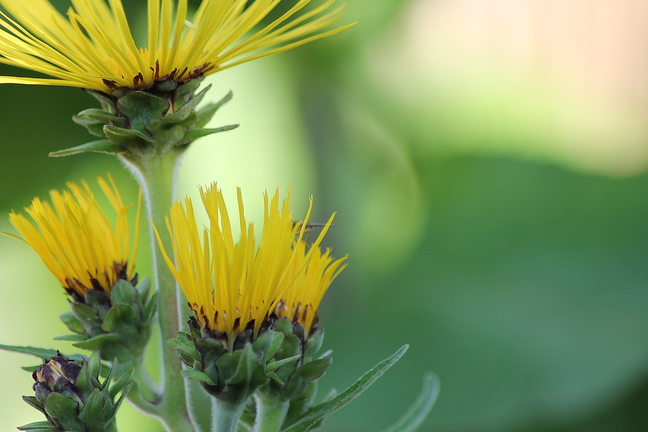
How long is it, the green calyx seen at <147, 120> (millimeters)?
approx. 33 mm
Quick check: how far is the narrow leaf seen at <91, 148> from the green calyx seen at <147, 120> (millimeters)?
approx. 11 mm
